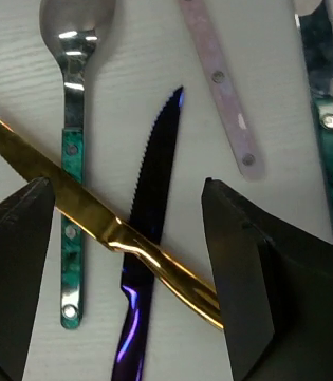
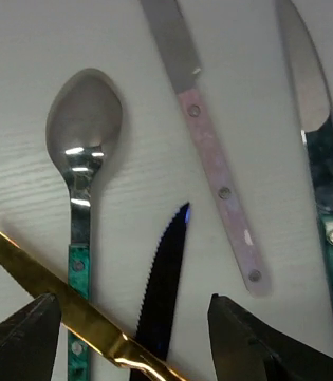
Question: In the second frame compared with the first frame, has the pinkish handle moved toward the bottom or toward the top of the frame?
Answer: toward the bottom

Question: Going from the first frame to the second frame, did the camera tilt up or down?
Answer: up

